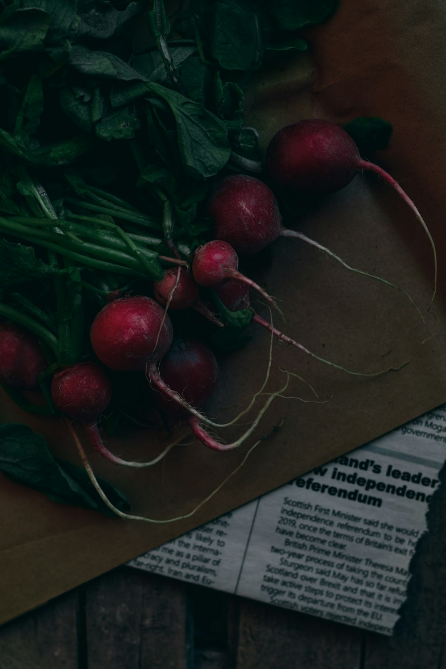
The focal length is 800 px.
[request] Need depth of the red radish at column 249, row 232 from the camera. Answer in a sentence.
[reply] The depth of the red radish at column 249, row 232 is 31.2 centimetres.
